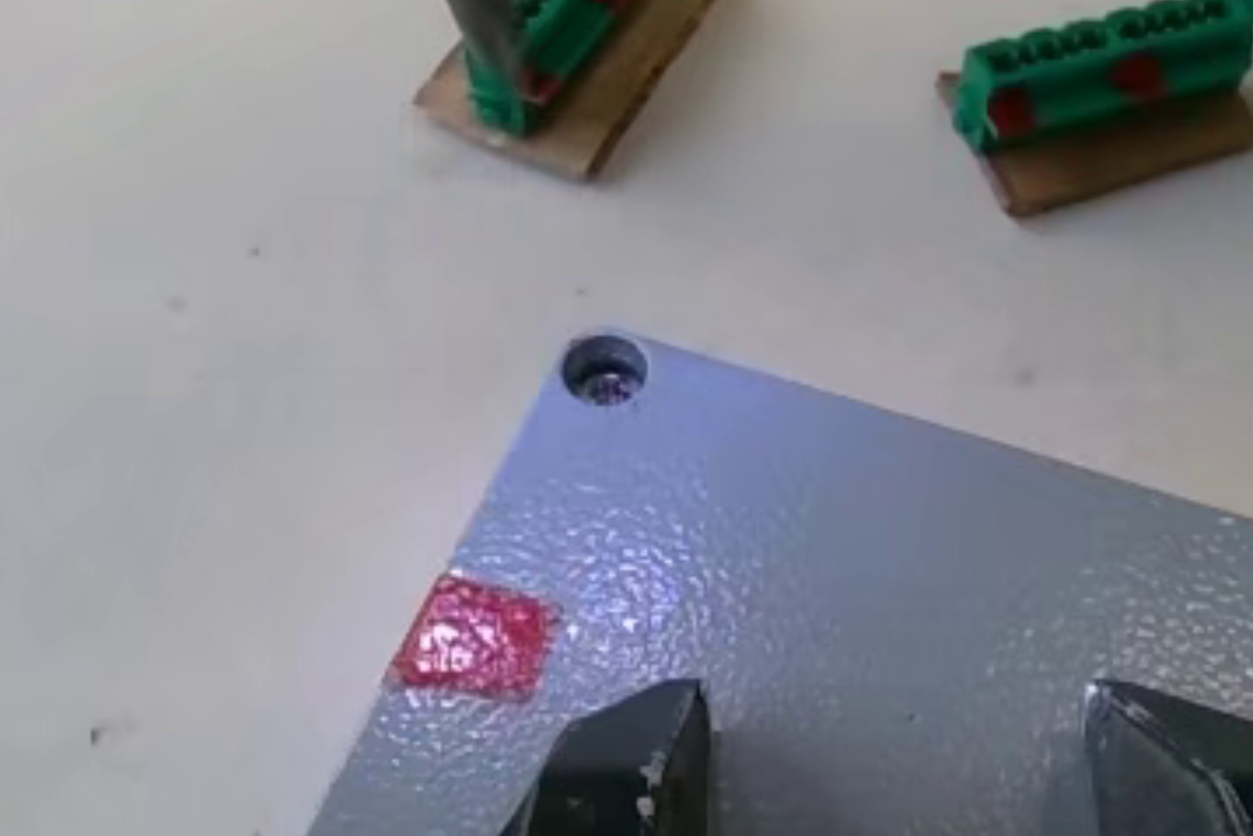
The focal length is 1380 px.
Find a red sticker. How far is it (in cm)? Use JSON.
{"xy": [477, 638], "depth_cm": 10.8}
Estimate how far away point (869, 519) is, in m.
0.11
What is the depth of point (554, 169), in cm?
20.8
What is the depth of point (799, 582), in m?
0.11
